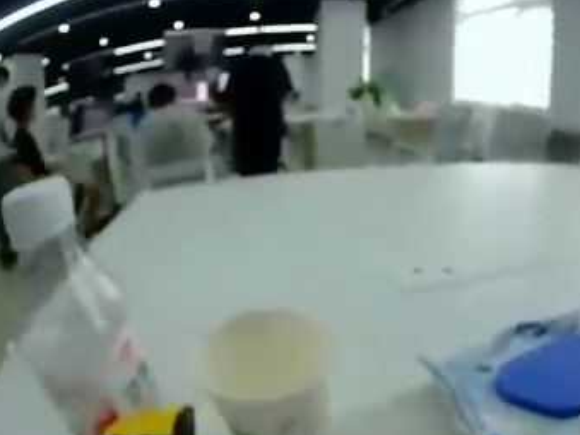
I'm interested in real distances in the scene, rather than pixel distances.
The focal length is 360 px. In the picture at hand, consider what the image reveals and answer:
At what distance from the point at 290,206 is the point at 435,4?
16.433 feet

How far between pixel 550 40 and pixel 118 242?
11.541ft

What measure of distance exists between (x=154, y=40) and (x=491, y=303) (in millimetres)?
6141

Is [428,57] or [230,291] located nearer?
[230,291]

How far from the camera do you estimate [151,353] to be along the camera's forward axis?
11.46 inches

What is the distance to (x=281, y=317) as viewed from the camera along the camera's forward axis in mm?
191

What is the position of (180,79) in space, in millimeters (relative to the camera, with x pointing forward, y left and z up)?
(2901, 998, 1174)

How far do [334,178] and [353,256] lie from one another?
0.426 meters

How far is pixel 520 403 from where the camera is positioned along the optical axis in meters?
0.175

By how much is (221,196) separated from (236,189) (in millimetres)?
63

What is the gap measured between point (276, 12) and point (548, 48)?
431.7cm

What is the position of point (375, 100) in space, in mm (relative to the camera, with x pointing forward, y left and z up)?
(3182, -741, 1095)

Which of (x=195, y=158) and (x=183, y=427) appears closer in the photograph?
(x=183, y=427)

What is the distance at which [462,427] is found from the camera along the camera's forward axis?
0.541 ft

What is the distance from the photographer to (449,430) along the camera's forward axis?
0.592ft

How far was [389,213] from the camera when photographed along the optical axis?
0.580 metres

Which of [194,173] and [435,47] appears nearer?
[194,173]

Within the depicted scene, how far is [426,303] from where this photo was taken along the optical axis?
32.0cm

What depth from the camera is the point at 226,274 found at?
421 mm

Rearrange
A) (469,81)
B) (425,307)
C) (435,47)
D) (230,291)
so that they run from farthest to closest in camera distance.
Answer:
1. (435,47)
2. (469,81)
3. (230,291)
4. (425,307)

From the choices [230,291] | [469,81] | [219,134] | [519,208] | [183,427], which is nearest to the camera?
[183,427]

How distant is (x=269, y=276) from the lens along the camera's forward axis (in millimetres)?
406

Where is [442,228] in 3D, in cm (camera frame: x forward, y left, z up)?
(49.8, -22.1, -1.4)
